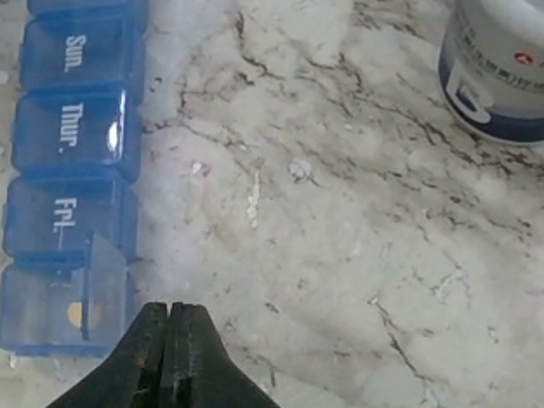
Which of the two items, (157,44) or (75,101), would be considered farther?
(157,44)

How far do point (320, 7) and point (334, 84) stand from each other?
30 mm

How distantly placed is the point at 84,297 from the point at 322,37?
0.12m

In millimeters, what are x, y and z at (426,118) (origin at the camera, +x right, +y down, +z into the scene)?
(49, -27, 228)

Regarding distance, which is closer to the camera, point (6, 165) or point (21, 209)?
point (21, 209)

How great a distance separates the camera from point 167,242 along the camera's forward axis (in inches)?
8.85

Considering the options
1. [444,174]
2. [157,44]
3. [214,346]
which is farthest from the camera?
[157,44]

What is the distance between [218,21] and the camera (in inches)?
9.70

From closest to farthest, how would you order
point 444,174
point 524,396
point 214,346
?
point 214,346 → point 524,396 → point 444,174

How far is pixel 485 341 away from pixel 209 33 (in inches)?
5.42

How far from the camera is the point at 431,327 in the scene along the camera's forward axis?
0.21m

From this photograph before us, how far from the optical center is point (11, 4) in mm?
258

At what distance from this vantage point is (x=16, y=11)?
0.842 feet

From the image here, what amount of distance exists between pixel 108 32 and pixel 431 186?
0.380 feet

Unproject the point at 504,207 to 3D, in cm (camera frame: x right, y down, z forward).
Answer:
(7.1, 0.1, 21.8)

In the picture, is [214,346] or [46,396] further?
[46,396]

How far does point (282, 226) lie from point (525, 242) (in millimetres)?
74

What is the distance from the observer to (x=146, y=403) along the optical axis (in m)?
0.09

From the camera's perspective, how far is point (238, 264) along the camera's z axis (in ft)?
0.72

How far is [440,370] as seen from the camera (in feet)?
0.68

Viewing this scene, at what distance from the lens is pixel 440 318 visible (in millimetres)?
210

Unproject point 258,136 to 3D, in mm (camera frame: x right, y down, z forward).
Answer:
(-5, -23, 232)
